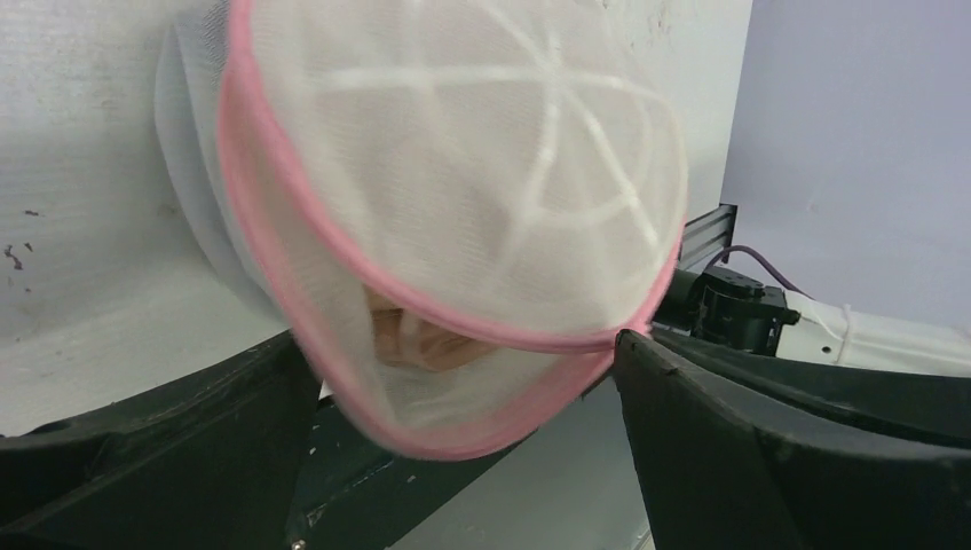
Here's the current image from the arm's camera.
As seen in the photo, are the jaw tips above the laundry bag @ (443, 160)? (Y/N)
N.
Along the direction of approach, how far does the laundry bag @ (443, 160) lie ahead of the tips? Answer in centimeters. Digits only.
1.9
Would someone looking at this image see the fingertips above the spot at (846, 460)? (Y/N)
Y.
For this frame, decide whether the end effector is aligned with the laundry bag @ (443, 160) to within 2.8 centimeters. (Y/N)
N.
